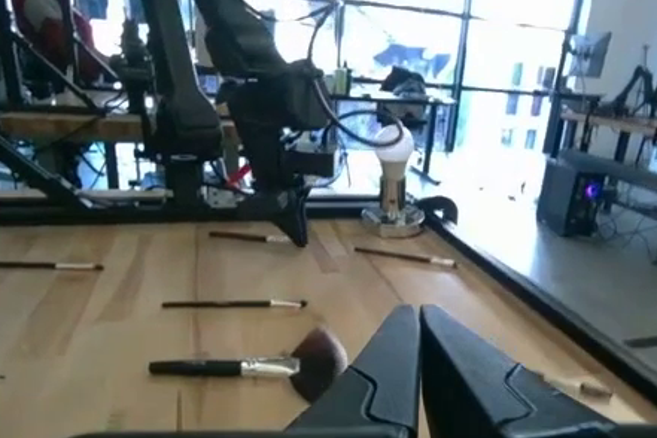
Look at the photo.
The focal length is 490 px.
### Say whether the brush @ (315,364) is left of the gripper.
yes

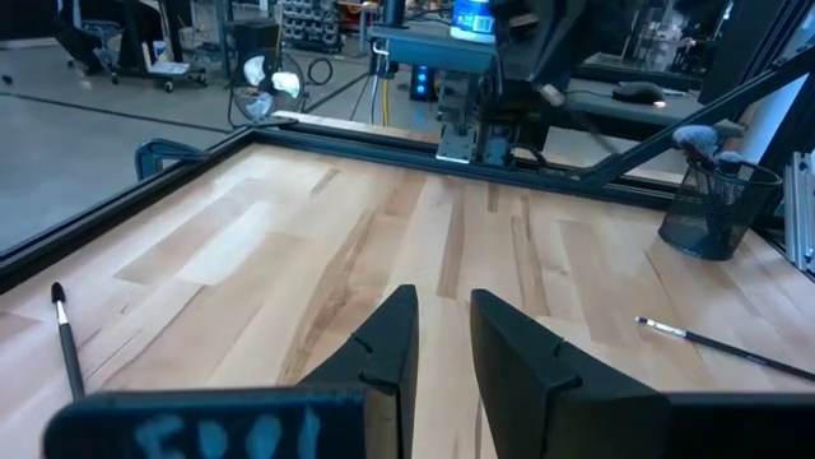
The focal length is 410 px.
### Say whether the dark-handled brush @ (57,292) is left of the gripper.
yes

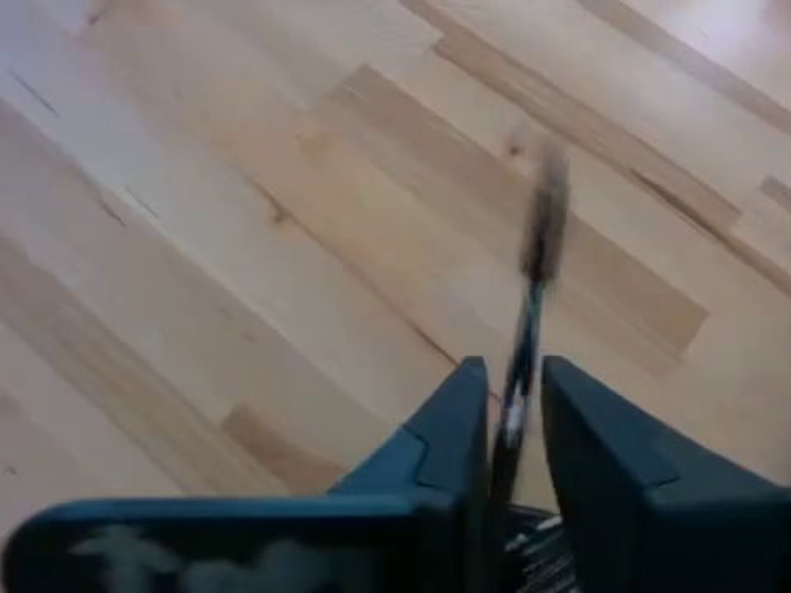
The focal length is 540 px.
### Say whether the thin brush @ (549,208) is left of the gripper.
no

